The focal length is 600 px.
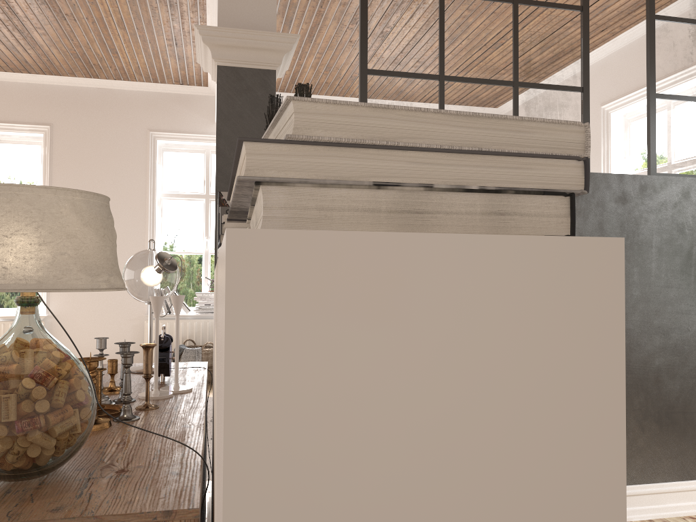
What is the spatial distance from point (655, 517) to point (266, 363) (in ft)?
9.69

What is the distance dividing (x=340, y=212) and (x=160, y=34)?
5306mm

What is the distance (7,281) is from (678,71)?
3082 mm

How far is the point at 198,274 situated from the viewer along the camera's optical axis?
663cm

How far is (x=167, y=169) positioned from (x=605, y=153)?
4.43 meters

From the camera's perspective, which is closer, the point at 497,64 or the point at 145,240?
the point at 497,64

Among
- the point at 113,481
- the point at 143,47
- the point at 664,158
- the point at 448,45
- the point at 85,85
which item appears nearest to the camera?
the point at 113,481

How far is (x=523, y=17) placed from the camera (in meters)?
2.73

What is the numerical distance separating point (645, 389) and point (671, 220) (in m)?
0.78

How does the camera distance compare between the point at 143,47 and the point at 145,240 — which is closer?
the point at 143,47

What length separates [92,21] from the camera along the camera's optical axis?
189 inches

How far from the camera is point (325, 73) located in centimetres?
597

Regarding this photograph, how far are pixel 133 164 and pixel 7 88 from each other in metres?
1.41

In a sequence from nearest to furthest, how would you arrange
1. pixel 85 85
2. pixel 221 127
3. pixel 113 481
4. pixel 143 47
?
pixel 113 481
pixel 221 127
pixel 143 47
pixel 85 85

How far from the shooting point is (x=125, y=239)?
6.28 metres

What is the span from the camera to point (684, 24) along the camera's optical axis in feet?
9.59

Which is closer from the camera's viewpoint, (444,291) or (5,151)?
(444,291)

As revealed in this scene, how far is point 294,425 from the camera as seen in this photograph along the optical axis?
0.31 m

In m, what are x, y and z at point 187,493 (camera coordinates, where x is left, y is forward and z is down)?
(0.23, 0.85, 0.33)

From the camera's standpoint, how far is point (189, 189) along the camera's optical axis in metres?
6.64

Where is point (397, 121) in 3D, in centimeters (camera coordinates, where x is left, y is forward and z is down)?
(-3, 34, -8)

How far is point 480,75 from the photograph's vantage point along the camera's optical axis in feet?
8.78

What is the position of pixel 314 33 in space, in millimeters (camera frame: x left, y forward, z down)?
(280, 5015, -1892)
